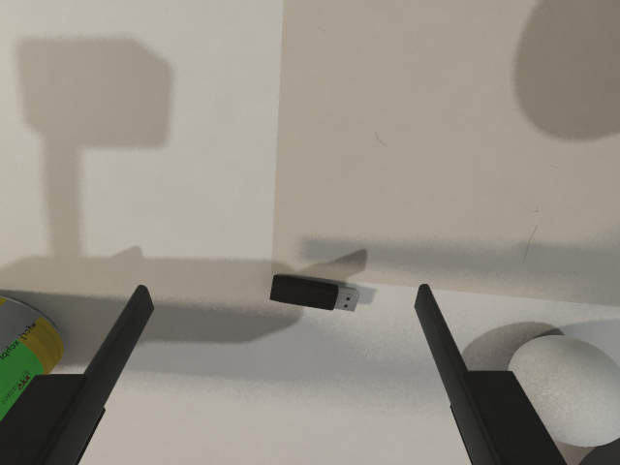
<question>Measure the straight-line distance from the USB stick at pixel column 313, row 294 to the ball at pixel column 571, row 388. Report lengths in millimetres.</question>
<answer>131</answer>
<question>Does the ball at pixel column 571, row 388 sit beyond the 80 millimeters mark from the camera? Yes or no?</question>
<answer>Yes</answer>
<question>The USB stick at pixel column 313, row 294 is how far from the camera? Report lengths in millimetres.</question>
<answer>175</answer>
